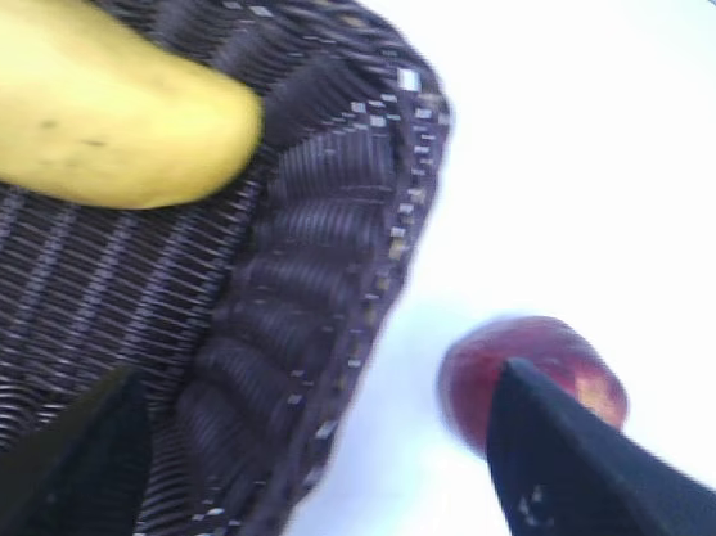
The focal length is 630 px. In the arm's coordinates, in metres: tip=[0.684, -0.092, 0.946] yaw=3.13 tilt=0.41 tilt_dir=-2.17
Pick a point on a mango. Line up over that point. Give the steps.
Mango: pixel (79, 116)
Spot straight below the gripper: (243, 325)
Offset right in the picture ~ -0.051 m
Offset up in the picture ~ 0.068 m
Picture right, in the arm's axes = (cos(yaw), sin(yaw)) = (cos(3.13), sin(3.13)) = (-1.000, 0.012)
Picture up, in the arm's axes = (-sin(yaw), cos(yaw)) = (-0.012, -1.000)
Move = offset right * picture right + offset up * picture up = -0.051 * (-1.000, 0.012) + 0.068 * (-0.012, -1.000) = (0.050, -0.069) m
Goal = tip + move = (0.684, -0.092) + (0.050, -0.069) = (0.734, -0.161) m
Distance to move = sqrt(0.050**2 + (-0.069)**2) = 0.085 m
Already lined up (within 0.02 m)? 0.085 >= 0.02, so no
